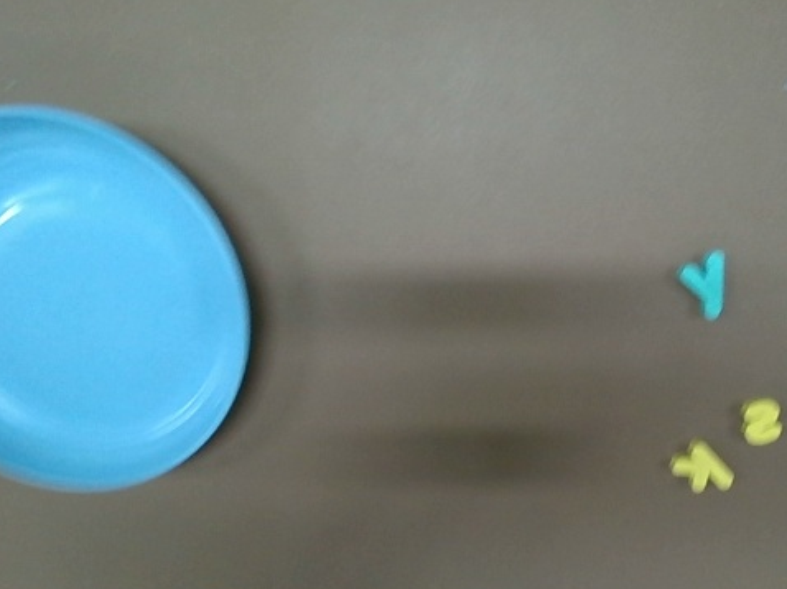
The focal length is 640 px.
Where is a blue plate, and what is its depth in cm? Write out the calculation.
Position in the image: (93, 305)
Endpoints: (91, 119), (91, 489)
Size in pixels = 489 - 119 = 370 px
Actual size ≈ 19.7 cm
Distance from the camera = focal length * actual size / size in pixels = 640 * 19.7 / 370 = 34.1 cm
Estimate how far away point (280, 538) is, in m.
0.39
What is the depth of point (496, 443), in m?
0.37
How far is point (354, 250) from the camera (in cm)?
34.0
